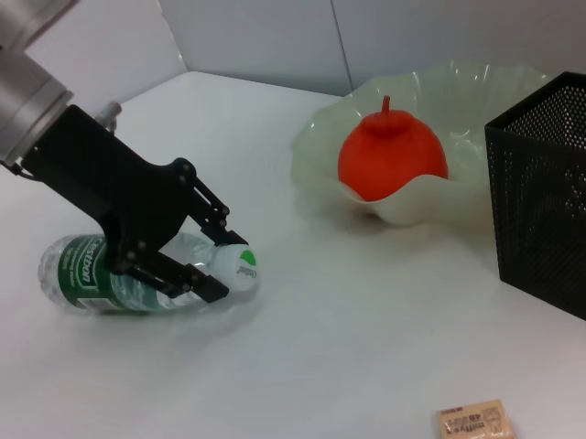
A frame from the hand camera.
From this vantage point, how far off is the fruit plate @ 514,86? Around 46.2 centimeters.
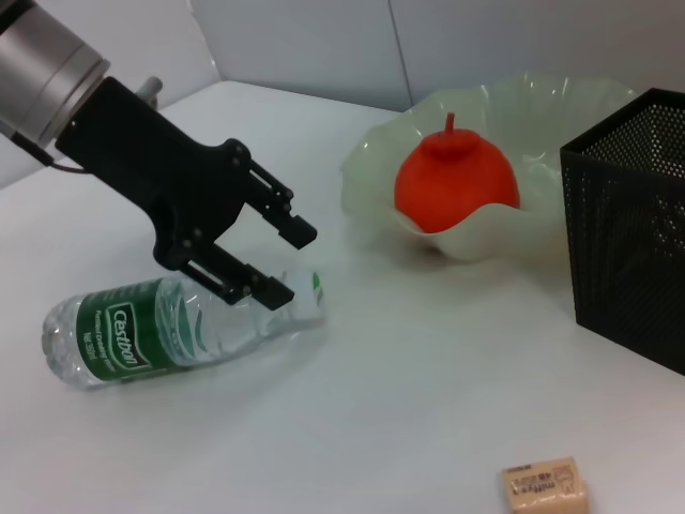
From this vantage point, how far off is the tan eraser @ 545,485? Around 27.7 centimeters.
